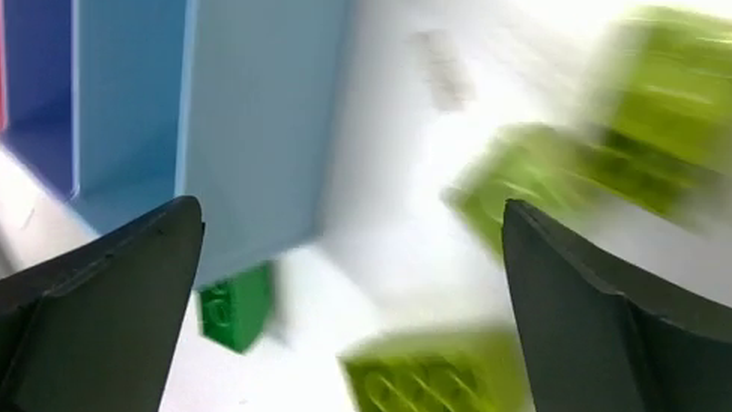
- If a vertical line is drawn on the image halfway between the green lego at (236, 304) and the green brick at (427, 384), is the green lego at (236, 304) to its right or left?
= left
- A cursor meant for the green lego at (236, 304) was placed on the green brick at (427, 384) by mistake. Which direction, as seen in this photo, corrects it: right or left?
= left
